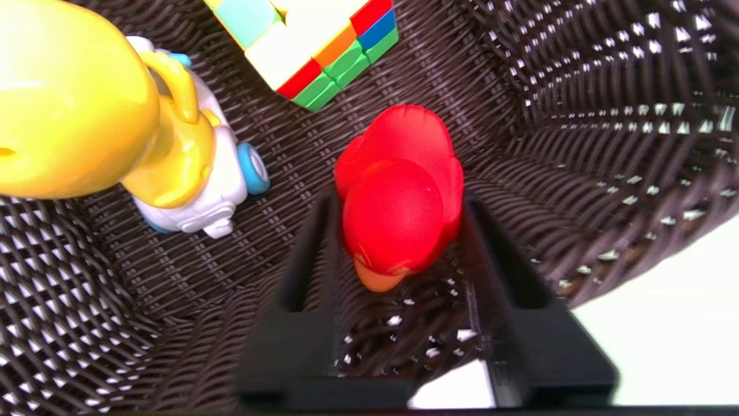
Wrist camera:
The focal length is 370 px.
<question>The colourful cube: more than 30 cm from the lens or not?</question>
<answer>no</answer>
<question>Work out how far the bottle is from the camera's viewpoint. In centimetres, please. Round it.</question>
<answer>I can't answer that: there isn't a bottle in the photo.</answer>
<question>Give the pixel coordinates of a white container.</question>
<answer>I can't see the white container here.</answer>
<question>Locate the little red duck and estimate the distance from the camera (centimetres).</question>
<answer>(402, 197), 10 cm</answer>
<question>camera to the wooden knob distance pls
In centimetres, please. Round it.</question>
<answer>I don't see a wooden knob.</answer>
